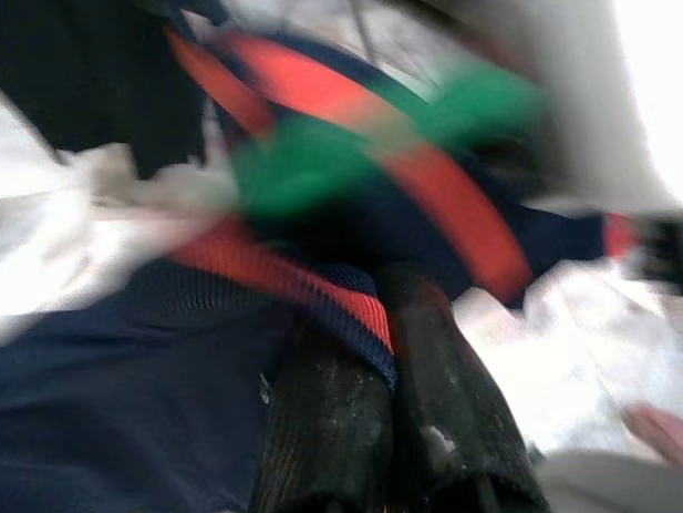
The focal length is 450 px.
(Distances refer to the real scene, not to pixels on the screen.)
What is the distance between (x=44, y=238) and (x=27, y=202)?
0.100 metres

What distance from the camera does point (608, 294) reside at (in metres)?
0.965

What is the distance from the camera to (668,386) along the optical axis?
0.889 metres

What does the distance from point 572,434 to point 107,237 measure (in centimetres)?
97.7

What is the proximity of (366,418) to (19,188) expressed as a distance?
3.645 feet

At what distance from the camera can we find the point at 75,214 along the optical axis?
91.2 centimetres

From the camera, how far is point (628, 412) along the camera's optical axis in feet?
2.798

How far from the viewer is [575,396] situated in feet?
2.840

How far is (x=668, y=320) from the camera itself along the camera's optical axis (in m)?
0.950

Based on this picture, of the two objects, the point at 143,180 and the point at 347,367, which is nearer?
the point at 347,367

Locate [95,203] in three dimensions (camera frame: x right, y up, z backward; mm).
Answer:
(-509, 110, -926)

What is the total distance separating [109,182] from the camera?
95.1 cm

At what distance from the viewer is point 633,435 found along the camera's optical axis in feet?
2.715

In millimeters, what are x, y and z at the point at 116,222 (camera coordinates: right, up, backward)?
(-457, 70, -911)

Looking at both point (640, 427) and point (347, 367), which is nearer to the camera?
point (347, 367)

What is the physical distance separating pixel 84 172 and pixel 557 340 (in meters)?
1.052

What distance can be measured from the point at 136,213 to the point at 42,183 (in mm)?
215

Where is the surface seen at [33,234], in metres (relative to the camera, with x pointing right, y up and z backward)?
(-0.611, 0.044, -0.886)

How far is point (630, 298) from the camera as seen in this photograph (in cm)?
96.4

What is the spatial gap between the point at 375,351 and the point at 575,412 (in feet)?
3.120
